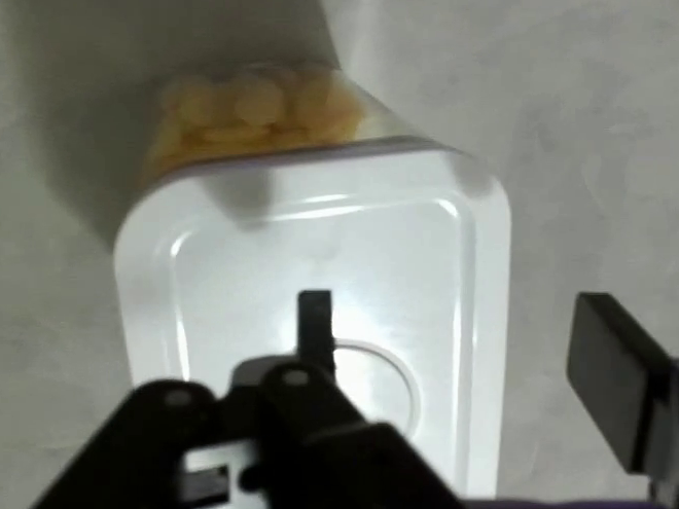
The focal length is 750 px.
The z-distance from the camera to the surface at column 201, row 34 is 326 mm.
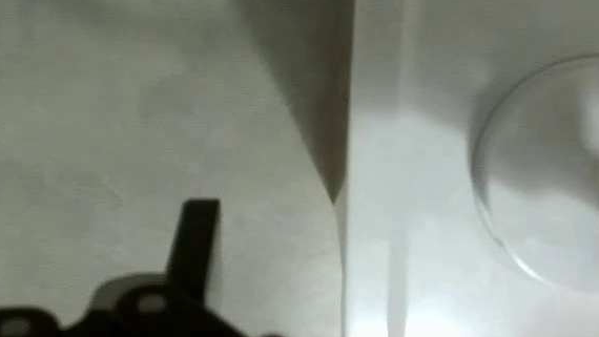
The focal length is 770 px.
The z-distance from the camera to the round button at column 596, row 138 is 163 mm.
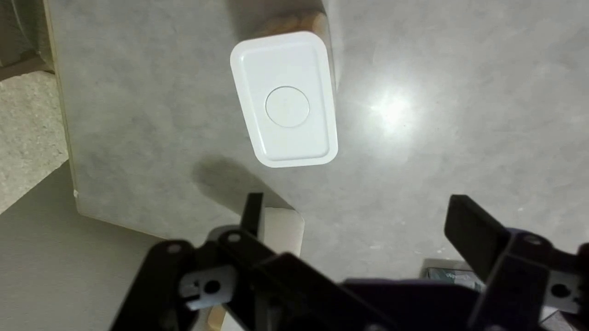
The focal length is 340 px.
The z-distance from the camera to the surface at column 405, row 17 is 467 mm.
